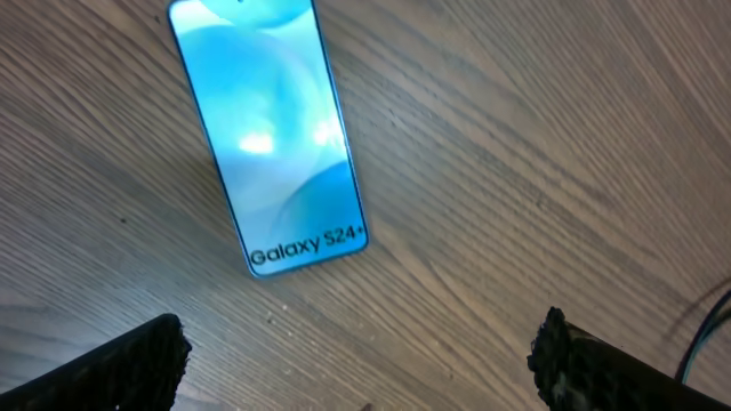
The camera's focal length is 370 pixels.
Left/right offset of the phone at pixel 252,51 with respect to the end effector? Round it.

left by 6 centimetres

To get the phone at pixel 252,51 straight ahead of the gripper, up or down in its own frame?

up

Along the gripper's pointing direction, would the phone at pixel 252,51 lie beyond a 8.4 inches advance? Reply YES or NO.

NO

